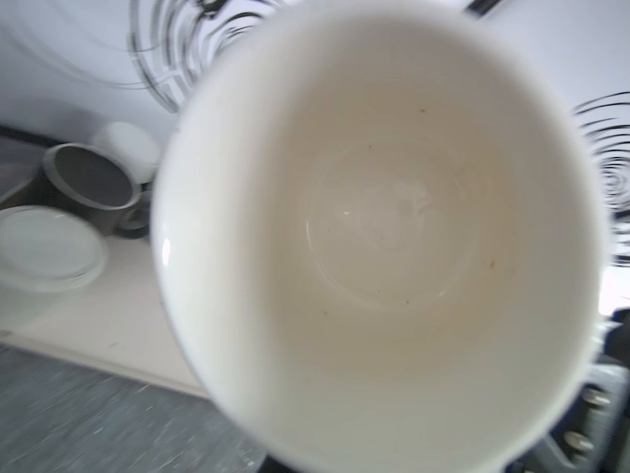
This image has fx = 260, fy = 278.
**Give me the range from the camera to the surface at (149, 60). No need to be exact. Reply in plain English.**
Relative to the camera, the surface at (149, 60) sits at a depth of 16 inches.

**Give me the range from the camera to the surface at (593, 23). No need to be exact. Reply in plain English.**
Relative to the camera, the surface at (593, 23) sits at a depth of 19 inches.

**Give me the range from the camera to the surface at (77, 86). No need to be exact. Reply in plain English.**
Relative to the camera, the surface at (77, 86) sits at a depth of 15 inches.

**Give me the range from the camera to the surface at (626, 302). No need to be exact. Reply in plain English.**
Relative to the camera, the surface at (626, 302) sits at a depth of 18 inches.

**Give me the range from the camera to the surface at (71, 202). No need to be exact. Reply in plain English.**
Relative to the camera, the surface at (71, 202) sits at a depth of 11 inches.

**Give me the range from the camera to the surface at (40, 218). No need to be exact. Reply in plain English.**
Relative to the camera, the surface at (40, 218) sits at a depth of 10 inches.

